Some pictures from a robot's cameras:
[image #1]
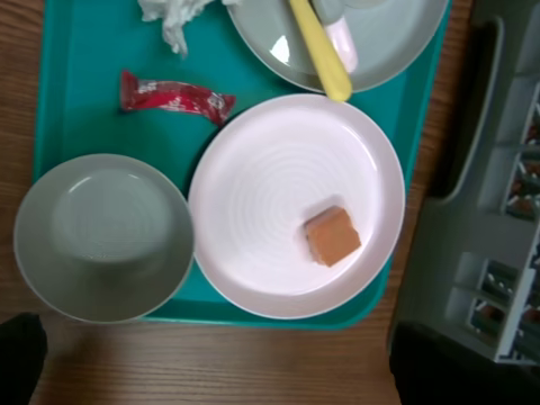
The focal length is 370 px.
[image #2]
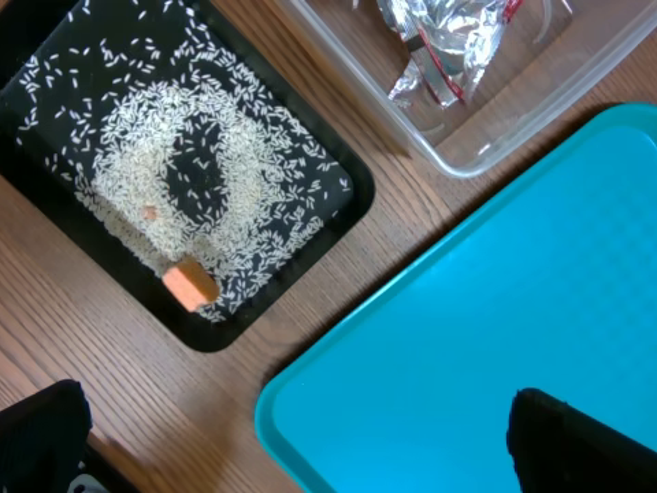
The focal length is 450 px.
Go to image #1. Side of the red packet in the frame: left.
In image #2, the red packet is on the right.
